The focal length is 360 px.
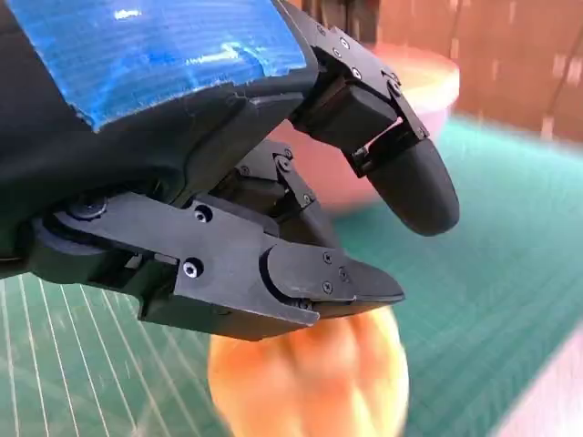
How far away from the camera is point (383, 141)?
0.15 metres

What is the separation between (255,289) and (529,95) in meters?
2.16

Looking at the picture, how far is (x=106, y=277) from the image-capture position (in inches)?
2.78

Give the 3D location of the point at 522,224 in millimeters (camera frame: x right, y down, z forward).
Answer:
(176, 3, 269)

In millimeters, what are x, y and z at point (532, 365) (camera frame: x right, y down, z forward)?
(115, 69, 169)

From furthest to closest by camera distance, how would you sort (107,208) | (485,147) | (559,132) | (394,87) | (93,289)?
(559,132) > (485,147) > (93,289) > (394,87) > (107,208)

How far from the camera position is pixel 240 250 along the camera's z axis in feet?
0.27

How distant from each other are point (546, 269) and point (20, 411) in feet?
0.96

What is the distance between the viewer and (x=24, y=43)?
50 mm

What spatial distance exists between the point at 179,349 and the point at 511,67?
7.167 feet

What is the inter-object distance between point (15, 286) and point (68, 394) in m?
0.10

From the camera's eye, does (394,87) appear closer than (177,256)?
No

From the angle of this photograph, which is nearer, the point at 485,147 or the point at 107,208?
the point at 107,208

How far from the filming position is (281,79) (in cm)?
6.9

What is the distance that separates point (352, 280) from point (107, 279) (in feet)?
0.21

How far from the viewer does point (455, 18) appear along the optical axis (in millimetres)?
2007

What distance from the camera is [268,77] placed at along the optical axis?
0.218 feet

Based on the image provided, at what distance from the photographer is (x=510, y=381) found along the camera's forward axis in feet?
0.53

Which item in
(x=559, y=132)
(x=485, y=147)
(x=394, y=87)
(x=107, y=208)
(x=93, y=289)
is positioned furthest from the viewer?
(x=559, y=132)

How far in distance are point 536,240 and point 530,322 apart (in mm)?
86

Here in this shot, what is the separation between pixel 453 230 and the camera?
10.36 inches

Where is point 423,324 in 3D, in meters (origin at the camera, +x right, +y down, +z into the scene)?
(0.071, 0.056, 0.191)
